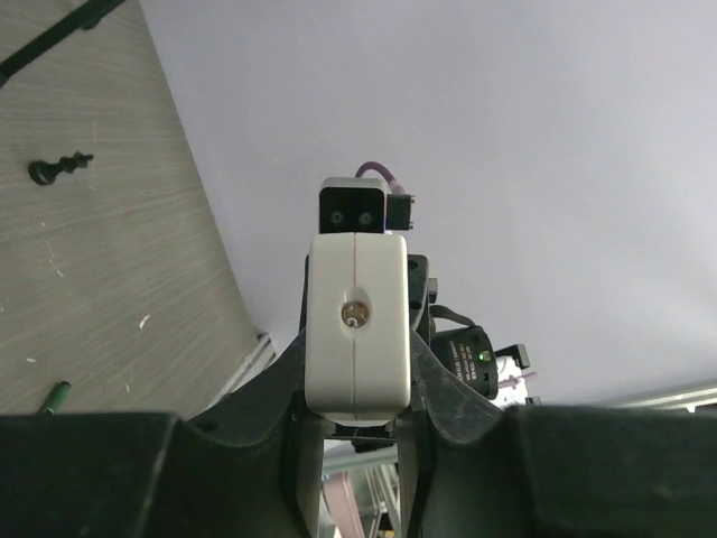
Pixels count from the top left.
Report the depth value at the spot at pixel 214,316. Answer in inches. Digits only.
30
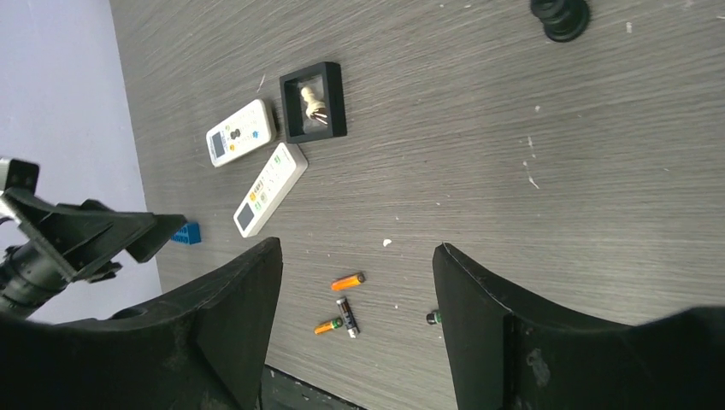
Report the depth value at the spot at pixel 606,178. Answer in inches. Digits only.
9
